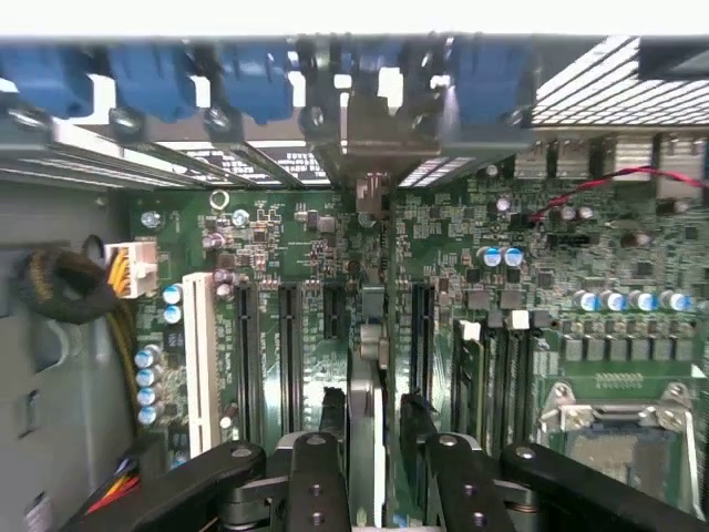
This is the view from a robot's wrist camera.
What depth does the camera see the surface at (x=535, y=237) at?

20.1 cm

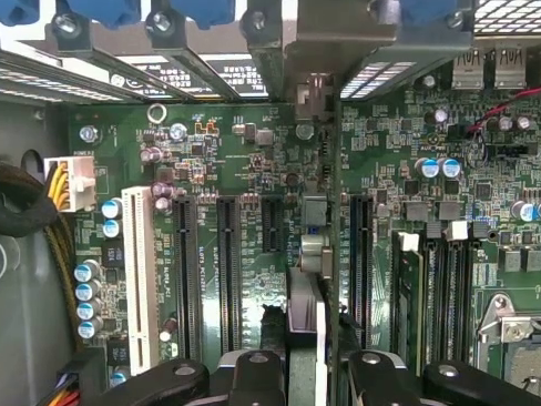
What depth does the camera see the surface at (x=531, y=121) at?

19.4 cm

